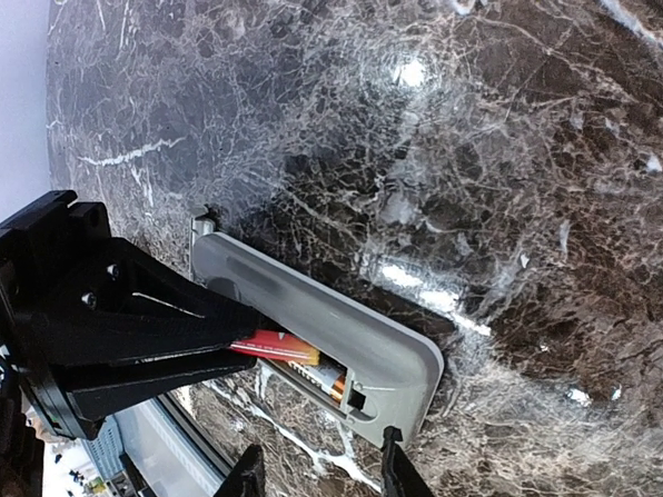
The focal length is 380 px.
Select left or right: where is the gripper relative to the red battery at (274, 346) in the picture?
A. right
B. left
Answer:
A. right
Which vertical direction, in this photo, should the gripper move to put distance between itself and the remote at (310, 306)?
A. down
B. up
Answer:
A. down
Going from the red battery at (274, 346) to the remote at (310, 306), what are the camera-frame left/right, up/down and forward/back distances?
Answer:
14 mm right, then 15 mm up, then 1 mm back.
